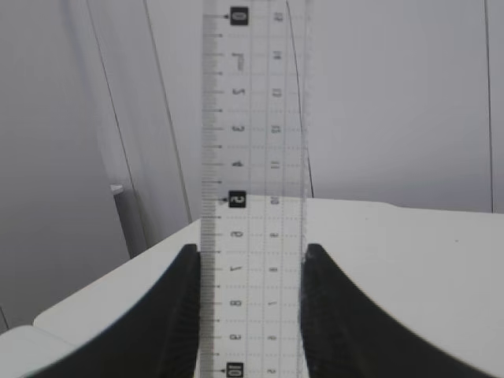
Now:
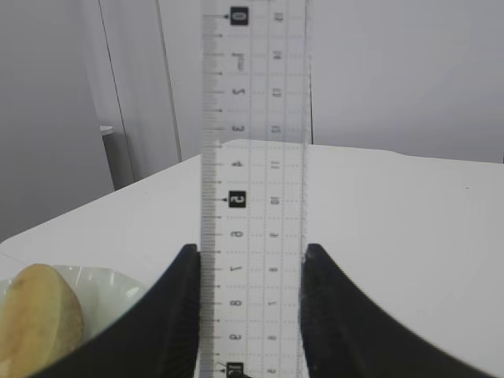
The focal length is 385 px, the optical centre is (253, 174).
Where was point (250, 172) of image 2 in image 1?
moved
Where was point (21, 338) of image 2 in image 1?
out of view
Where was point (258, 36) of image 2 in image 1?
moved
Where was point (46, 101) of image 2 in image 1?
[63, 170]
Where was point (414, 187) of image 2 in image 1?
[410, 241]
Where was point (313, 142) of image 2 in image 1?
[313, 196]
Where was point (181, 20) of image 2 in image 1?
[186, 90]
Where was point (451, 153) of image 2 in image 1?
[443, 202]
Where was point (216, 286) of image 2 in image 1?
moved
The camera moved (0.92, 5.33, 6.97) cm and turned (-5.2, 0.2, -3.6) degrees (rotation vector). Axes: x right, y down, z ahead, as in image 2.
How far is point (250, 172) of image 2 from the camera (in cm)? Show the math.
Match in image 1: it moved, so can't triangulate
Depth ~ 11.0 cm
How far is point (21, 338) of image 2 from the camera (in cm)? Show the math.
Match in image 1: out of view, so can't triangulate
Depth ~ 28.9 cm
